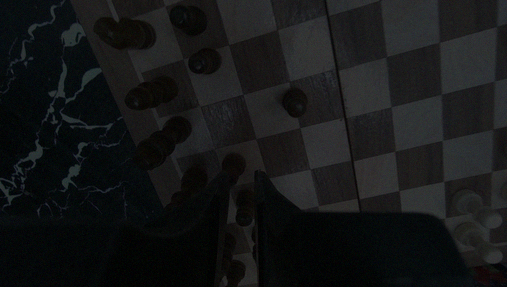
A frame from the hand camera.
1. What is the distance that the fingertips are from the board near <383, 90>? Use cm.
Approx. 10.1 centimetres.
